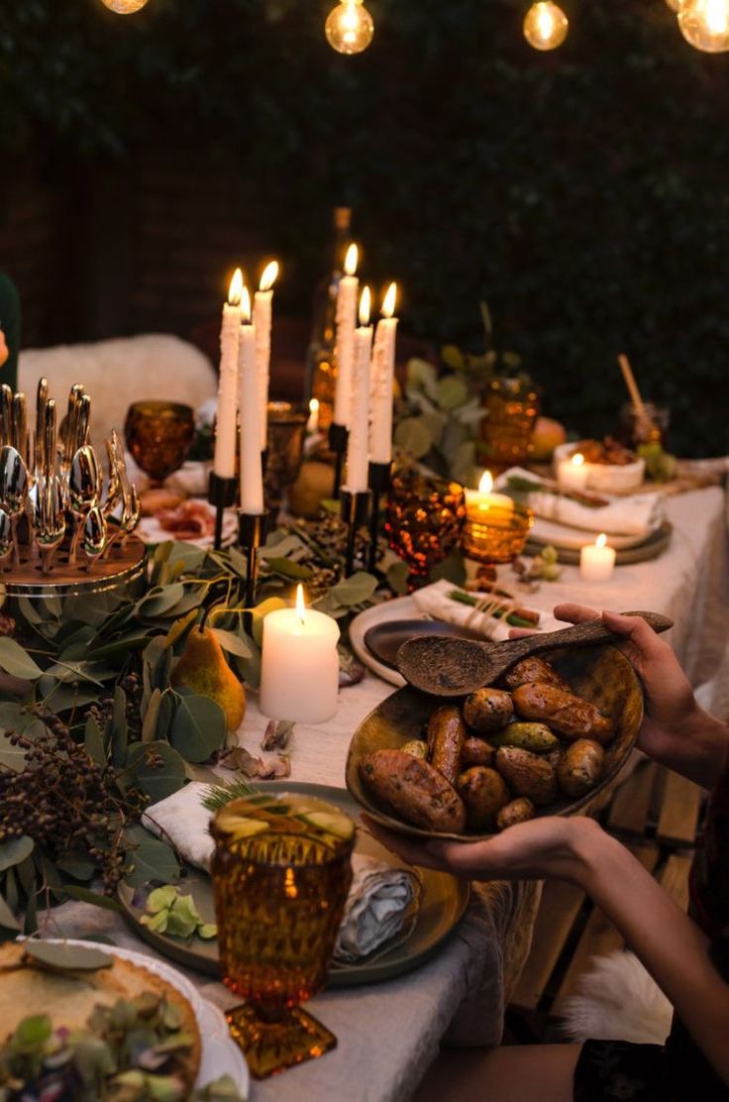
Operator: At what distance from the camera does the wine glass seen at [278, 918] appear? Answer in m. A rough figure will do. Answer in JSON.
Robot: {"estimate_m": 1.2}
Operator: Distance from the wooden serving spoon seen at [493, 657] to the point at [46, 637]? Answer in m. A rough figure will do. Answer in JSON.
Robot: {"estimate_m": 0.4}
Operator: Depth of the folded white napkin seen at [366, 892] from the viewer? Answer in m. A rough figure will do. Answer in JSON.
Robot: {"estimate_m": 1.3}
Operator: Need the closer of the wooden serving spoon and the point at [394, 568] to the camera. Answer in JSON.
Robot: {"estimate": "wooden serving spoon"}
Operator: how about the wooden bowl of potatoes seen at [498, 747], is it farther than 1 m from the camera
Answer in JSON.
Robot: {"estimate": true}
Operator: How far does the camera sit from the point at [101, 920]? Answer in m. A rough figure will do. Answer in JSON.
Robot: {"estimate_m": 1.4}
Operator: i need the depth for the point at [435, 802]
Answer in m. A rough figure will do. Answer in JSON.
Robot: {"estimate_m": 1.4}
